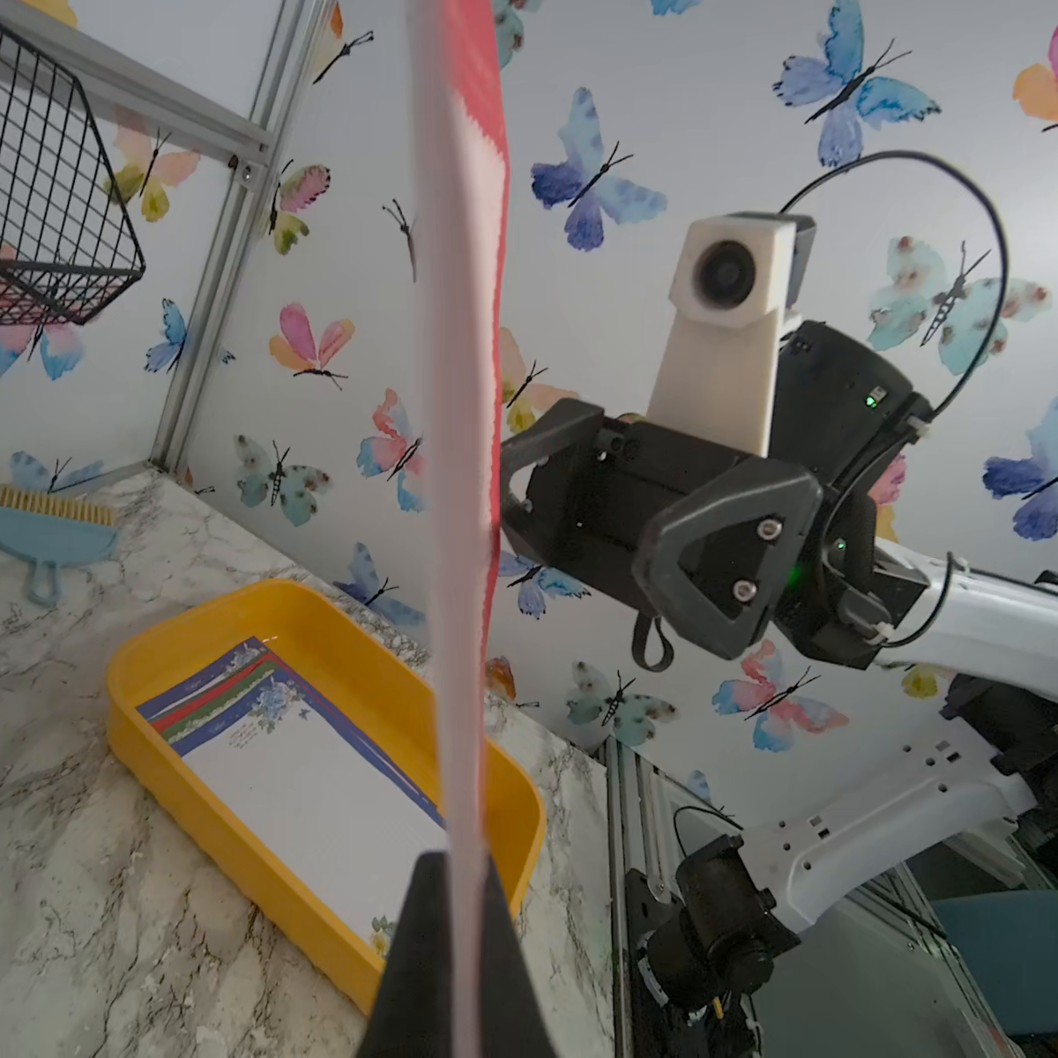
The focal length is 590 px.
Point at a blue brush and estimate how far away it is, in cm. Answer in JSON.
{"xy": [55, 531], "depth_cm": 59.7}
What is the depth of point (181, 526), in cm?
71.8
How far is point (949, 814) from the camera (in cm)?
41.9
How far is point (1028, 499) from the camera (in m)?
0.620
